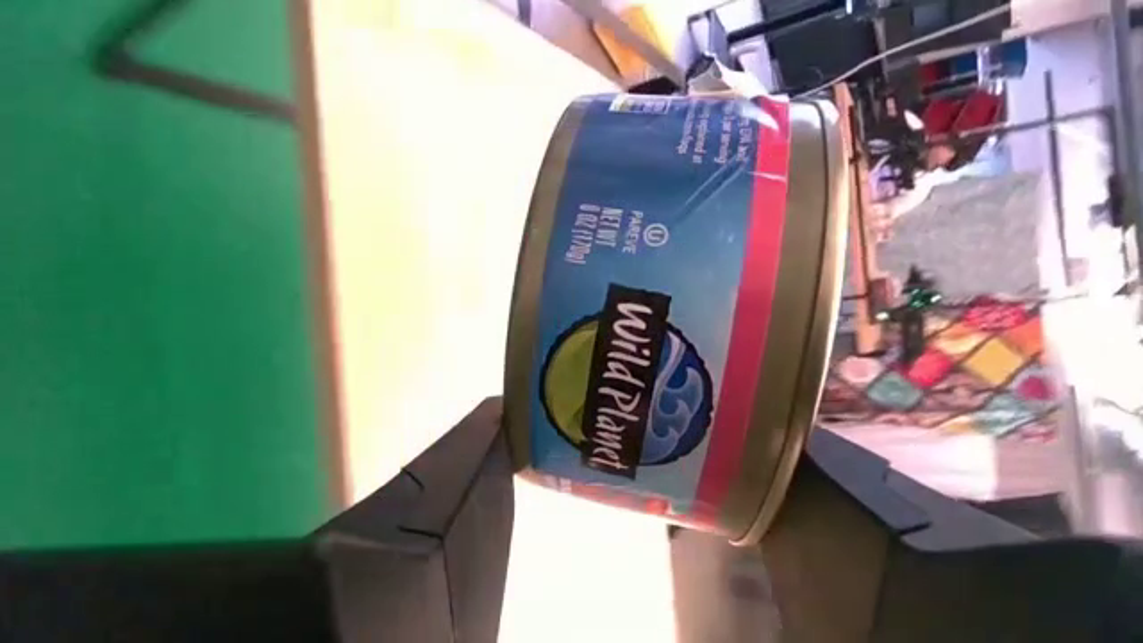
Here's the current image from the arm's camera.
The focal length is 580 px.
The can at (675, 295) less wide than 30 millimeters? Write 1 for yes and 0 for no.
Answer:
0
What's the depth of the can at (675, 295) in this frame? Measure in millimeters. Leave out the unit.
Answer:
79
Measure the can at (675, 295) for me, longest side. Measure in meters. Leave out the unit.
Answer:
0.065
